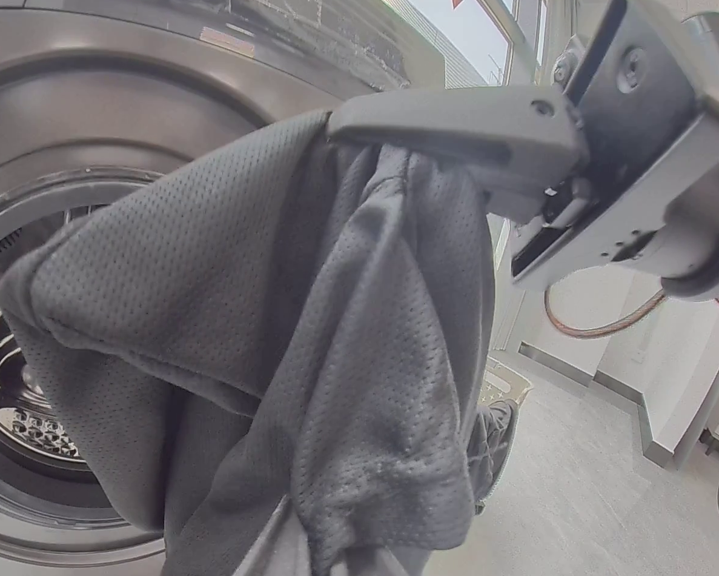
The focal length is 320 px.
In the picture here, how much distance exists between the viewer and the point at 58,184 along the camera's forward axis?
12.9 cm

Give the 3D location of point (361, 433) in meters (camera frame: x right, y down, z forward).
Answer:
(0.001, 0.034, 0.070)

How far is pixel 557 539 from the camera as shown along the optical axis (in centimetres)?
64.0

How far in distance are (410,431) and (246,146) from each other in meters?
0.085

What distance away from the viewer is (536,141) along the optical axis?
7.5cm

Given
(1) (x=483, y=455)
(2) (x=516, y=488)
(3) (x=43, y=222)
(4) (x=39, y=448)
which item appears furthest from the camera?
(2) (x=516, y=488)

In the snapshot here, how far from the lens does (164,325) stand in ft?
0.215

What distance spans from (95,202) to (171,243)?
0.146m

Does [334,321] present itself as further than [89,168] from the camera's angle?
No

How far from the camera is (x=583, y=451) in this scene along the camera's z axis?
112.5 centimetres

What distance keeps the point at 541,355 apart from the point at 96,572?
2.546 meters

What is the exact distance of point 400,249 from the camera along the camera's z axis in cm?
7.6

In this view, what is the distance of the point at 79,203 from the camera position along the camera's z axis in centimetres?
14.0

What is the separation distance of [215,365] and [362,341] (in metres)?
0.039

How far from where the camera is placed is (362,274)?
0.075m

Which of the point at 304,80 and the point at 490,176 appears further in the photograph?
the point at 304,80

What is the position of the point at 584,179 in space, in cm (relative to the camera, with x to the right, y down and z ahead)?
(6.4, -3.2, 7.9)

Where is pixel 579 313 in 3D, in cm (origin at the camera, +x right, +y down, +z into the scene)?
(147.7, 13.5, 191.5)

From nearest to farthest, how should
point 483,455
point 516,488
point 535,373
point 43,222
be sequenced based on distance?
point 43,222
point 483,455
point 516,488
point 535,373

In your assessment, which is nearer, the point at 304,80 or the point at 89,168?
the point at 89,168

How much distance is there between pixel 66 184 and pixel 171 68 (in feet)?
0.308

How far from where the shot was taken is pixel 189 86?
16.6 cm

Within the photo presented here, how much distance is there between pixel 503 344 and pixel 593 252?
229.0cm
